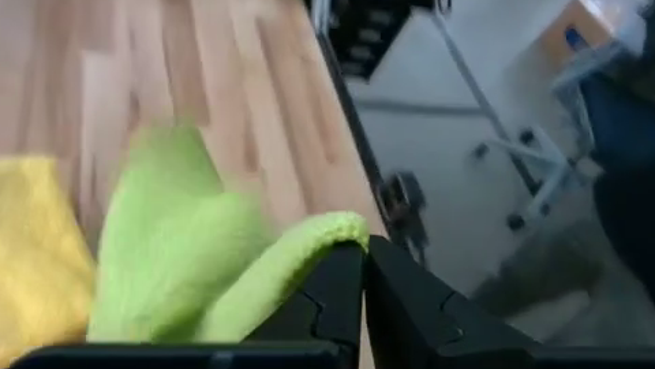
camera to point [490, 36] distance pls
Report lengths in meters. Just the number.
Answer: 2.97
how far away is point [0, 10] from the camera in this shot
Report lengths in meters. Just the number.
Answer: 0.48
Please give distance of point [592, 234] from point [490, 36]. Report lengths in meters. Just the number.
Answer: 2.47
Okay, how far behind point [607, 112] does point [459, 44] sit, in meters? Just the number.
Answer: 1.07
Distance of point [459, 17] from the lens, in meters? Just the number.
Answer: 2.94
